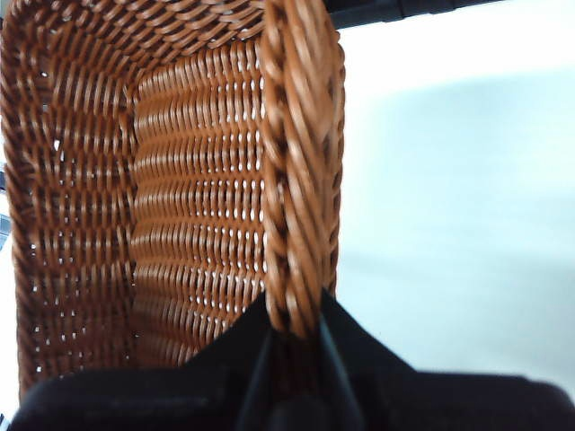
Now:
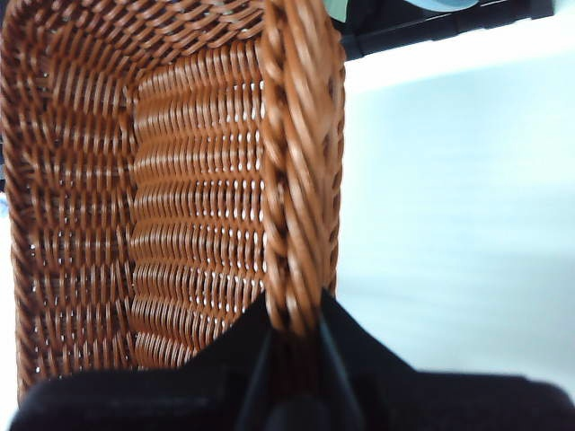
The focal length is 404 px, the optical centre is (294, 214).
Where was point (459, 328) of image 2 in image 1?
[553, 312]
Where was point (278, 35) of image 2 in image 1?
moved
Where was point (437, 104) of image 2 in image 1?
[539, 63]
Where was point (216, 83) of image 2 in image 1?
moved
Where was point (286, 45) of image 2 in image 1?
moved
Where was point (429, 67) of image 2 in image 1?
[531, 21]
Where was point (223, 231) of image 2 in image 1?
moved
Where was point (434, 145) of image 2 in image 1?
[533, 108]
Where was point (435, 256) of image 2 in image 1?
[528, 231]
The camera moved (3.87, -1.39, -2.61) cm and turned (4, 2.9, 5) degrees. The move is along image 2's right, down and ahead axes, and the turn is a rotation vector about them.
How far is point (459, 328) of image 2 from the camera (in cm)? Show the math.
Match in image 1: (553, 312)
Lens distortion: small
Corrected for the turn = (553, 312) rotated by (-4, -2.9, -5) degrees = (538, 317)
Shift in x = 538 - 459 = 79 px
Pixels from centre = 538 - 294 = 244 px
Depth = (focal length · move right - pixels from centre · move ahead) / shift = (404 · 3.87 - 244 · (-2.61)) / 79 = (1563.48 - (-636.84)) / 79 = 2200.32 / 79 = 27.9 cm
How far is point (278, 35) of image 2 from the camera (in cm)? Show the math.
Match in image 1: it moved, so can't triangulate
Depth ≈ 10.3 cm
